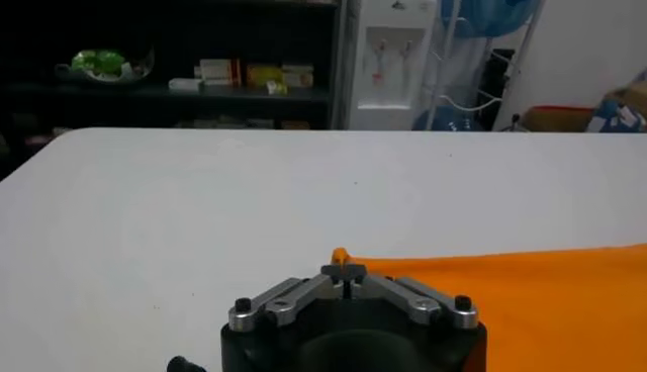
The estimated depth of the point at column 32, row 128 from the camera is 160.9 cm.
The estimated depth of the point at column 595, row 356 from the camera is 19.7 cm.
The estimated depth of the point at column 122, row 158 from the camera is 35.2 cm.
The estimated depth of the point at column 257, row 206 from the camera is 29.8 cm.
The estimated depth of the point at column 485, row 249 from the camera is 26.9 cm.
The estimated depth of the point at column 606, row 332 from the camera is 21.0 cm.
